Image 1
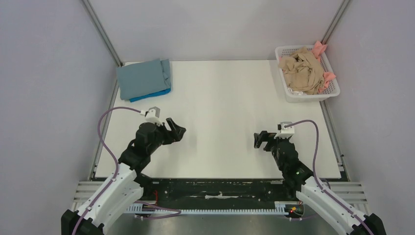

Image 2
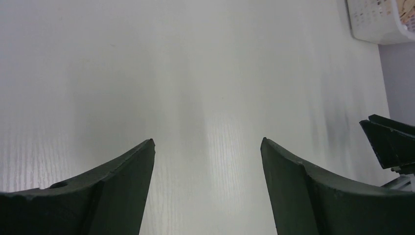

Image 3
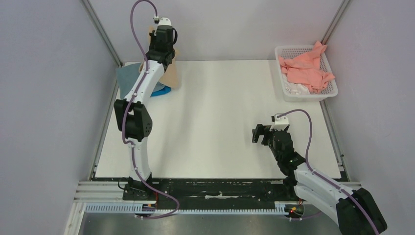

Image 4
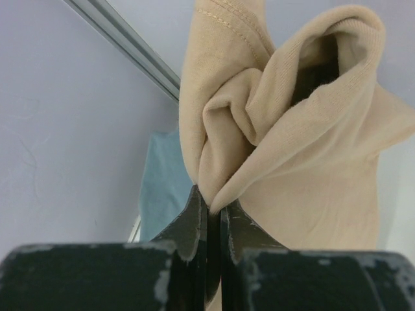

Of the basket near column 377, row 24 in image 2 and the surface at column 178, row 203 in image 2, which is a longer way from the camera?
The basket near column 377, row 24 in image 2 is the more distant one.

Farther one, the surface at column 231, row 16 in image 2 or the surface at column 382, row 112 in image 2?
The surface at column 382, row 112 in image 2.

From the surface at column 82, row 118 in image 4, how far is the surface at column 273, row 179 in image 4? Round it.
approx 14 inches

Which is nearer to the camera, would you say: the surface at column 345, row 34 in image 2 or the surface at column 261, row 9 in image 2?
The surface at column 261, row 9 in image 2, I think.

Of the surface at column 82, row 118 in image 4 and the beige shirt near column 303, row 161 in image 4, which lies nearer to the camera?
The beige shirt near column 303, row 161 in image 4, it seems.

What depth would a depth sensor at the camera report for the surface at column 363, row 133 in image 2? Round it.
It's roughly 21 inches from the lens.

